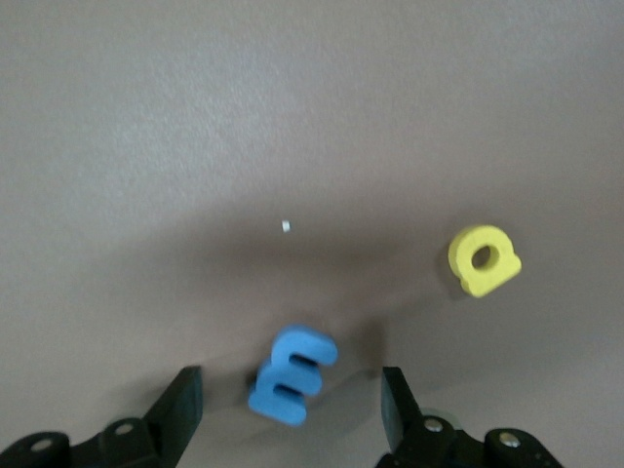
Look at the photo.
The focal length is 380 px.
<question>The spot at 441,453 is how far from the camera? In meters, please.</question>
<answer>The range from the camera to the spot at 441,453 is 0.097 meters.</answer>
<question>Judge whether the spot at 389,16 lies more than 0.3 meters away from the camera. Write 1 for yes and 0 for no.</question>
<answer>0</answer>
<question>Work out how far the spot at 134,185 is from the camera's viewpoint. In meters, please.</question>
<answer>The camera's distance to the spot at 134,185 comes out to 0.139 meters.</answer>
